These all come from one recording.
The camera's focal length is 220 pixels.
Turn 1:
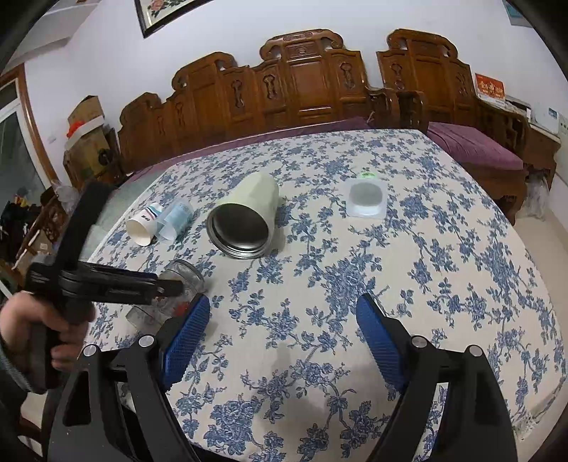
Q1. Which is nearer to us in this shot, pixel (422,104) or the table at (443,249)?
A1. table at (443,249)

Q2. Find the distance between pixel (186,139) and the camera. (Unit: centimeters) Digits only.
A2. 139.7

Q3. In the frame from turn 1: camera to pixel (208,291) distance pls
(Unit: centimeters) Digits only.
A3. 28.0

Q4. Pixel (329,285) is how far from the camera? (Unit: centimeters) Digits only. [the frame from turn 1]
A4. 24.8

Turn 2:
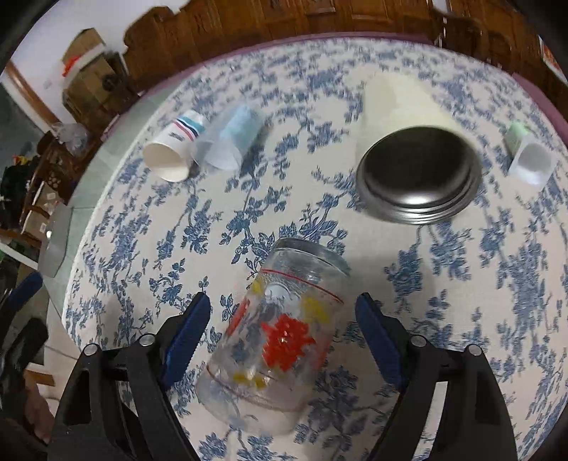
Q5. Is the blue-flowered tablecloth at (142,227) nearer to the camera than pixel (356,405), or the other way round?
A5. pixel (356,405)

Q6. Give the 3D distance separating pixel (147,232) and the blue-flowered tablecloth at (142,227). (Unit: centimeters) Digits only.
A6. 1.9

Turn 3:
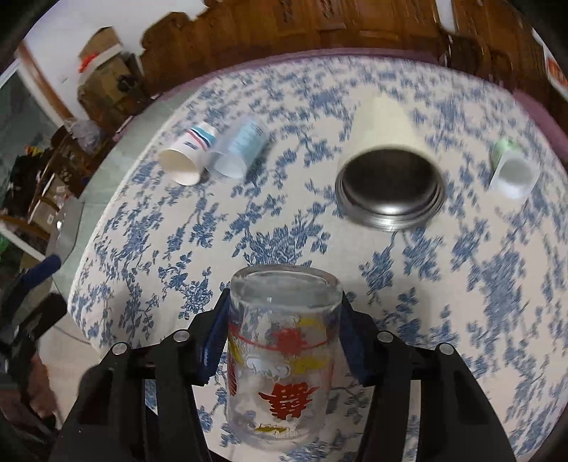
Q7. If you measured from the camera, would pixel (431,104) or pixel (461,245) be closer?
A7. pixel (461,245)

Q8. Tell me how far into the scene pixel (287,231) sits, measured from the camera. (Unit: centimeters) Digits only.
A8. 21.5

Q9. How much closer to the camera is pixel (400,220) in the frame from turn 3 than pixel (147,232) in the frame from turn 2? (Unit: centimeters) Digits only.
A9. 5.8

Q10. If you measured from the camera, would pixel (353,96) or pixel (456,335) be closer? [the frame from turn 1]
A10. pixel (456,335)

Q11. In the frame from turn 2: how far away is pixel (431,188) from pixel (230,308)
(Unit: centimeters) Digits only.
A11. 18.8

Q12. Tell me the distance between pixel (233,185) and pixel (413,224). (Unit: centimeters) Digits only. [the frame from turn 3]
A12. 21.2

